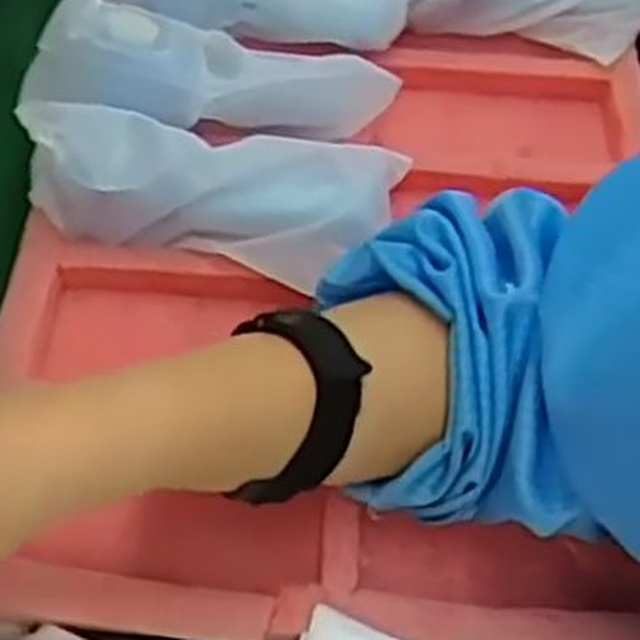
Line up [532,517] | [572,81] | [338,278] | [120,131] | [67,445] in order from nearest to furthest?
[67,445] < [532,517] < [338,278] < [120,131] < [572,81]

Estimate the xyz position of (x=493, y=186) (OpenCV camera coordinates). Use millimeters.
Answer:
(95, -73, 576)

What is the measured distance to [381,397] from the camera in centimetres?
42.7

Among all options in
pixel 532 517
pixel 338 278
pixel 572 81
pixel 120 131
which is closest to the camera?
pixel 532 517

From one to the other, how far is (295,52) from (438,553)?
302mm

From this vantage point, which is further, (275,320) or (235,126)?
(235,126)

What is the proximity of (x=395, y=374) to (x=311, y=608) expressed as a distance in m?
0.100

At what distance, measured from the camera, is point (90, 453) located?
0.357m

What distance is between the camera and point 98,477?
360mm

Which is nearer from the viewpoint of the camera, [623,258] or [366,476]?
[623,258]

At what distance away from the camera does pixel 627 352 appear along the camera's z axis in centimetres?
35.5

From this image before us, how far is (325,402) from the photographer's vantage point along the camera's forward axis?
39.1 cm

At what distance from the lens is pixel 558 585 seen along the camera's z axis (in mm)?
469

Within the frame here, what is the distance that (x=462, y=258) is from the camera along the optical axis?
425mm

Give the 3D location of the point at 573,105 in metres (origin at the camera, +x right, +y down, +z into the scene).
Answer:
(0.152, -0.129, 0.627)

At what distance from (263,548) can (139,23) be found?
0.286m

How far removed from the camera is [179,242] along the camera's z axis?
53.0cm

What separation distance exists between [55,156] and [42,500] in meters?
0.210

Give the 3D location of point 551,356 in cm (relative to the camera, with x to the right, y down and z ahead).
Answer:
(8.2, 1.3, 37.7)

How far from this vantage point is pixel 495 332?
405mm

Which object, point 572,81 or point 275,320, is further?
point 572,81

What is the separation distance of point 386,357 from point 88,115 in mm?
209

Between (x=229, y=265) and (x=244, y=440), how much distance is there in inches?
6.47
